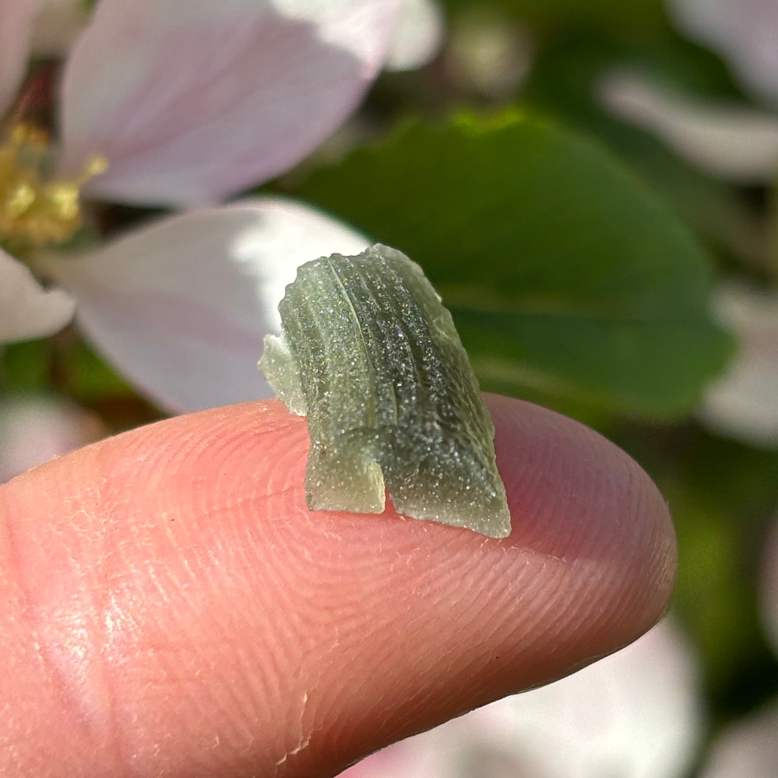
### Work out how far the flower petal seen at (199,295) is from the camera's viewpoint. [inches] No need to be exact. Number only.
3

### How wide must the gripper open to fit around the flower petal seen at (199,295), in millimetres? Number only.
14

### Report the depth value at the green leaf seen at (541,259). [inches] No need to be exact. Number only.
3

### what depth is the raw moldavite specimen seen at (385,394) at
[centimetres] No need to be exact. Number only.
7

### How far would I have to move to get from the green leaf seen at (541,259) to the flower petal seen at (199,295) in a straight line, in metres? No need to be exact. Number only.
0.02

